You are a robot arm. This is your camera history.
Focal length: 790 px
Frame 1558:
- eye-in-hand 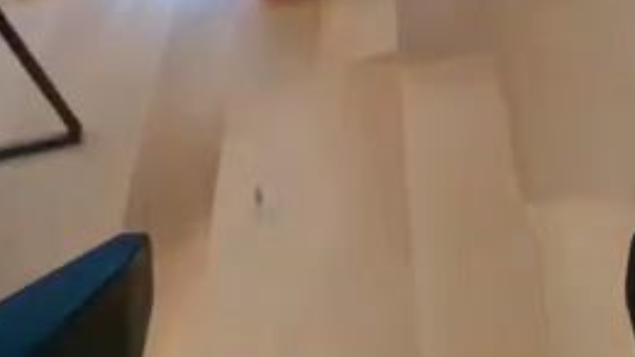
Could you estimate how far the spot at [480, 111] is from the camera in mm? The camera is 364 mm from the spot at [480, 111].
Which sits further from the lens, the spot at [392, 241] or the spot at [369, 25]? The spot at [369, 25] is farther.
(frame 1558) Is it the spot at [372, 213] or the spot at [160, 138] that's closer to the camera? The spot at [372, 213] is in front.
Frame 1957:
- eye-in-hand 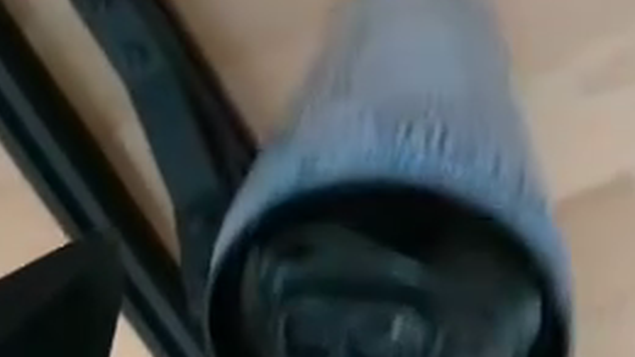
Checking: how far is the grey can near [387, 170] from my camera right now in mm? Depth: 123 mm.
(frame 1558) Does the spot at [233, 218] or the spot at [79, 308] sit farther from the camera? I'd go with the spot at [233, 218].
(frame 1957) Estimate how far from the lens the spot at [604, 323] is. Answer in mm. Estimated at 318 mm.
